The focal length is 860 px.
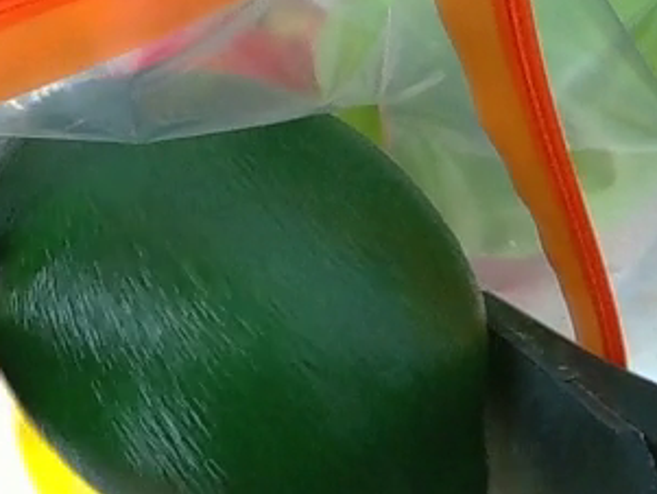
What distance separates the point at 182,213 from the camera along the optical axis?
10.9 centimetres

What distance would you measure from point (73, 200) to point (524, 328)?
0.067 m

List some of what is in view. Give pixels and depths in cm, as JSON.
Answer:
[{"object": "dark green fruit", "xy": [230, 320], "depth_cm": 10.6}]

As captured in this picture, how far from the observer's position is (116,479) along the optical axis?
4.31 inches

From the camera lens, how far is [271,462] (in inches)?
4.19

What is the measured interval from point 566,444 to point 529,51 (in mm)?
48

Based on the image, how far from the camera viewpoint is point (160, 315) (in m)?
0.106

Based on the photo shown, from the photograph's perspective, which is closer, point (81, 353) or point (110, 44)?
point (110, 44)

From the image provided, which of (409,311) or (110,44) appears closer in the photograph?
(110,44)

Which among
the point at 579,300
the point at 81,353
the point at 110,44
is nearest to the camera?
the point at 110,44

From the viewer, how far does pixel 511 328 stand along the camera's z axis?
12.9cm

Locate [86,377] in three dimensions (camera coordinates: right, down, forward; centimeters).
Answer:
(-3.1, 1.6, 10.7)

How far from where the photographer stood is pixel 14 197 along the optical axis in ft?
0.370

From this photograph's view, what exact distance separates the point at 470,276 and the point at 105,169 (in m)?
0.054

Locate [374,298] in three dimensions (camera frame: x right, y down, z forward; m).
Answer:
(0.006, 0.006, 0.111)

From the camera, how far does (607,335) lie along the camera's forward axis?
0.436 feet

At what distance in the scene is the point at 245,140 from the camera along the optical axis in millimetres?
115

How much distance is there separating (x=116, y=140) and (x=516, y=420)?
67mm
